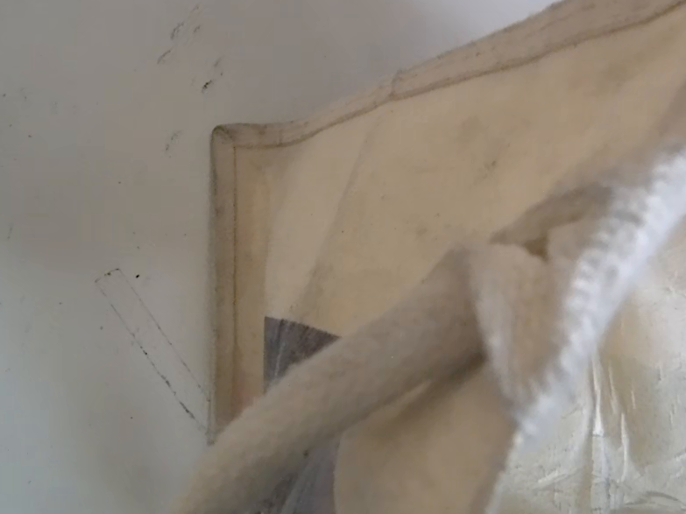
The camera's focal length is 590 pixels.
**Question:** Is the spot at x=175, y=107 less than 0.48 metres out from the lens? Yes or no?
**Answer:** yes

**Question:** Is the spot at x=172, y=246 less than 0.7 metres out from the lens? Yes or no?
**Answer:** yes

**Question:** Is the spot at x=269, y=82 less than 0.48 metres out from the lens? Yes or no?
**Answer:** yes

